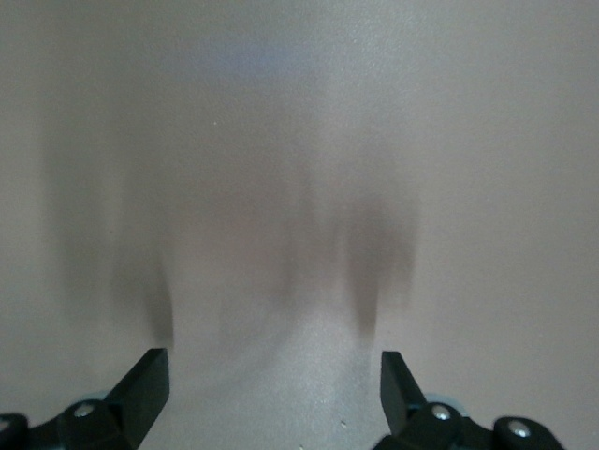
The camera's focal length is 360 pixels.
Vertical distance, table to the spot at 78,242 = 0.0 centimeters
